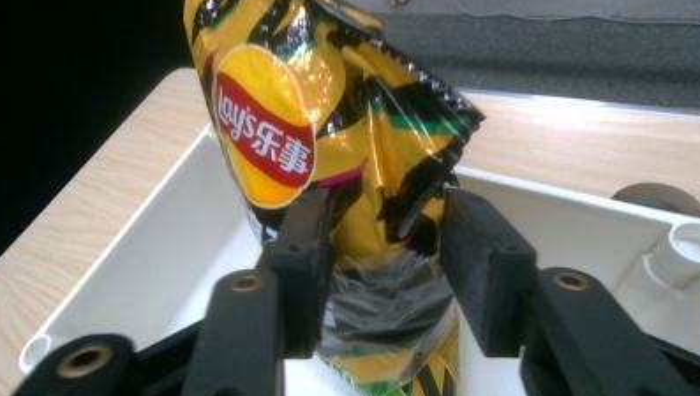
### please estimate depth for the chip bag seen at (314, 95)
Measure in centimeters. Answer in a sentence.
The range from the camera to the chip bag seen at (314, 95) is 10.1 cm.

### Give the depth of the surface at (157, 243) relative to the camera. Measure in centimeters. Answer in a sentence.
Seen from the camera, the surface at (157, 243) lies at a depth of 26.5 cm.

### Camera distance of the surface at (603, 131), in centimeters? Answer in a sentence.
The z-distance from the camera to the surface at (603, 131) is 27.0 cm.

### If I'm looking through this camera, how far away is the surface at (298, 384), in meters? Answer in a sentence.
The z-distance from the camera to the surface at (298, 384) is 0.238 m.

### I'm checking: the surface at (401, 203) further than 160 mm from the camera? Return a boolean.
False

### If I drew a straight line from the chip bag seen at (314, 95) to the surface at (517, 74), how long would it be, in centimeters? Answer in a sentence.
A straight line from the chip bag seen at (314, 95) to the surface at (517, 74) would be 124.7 cm long.

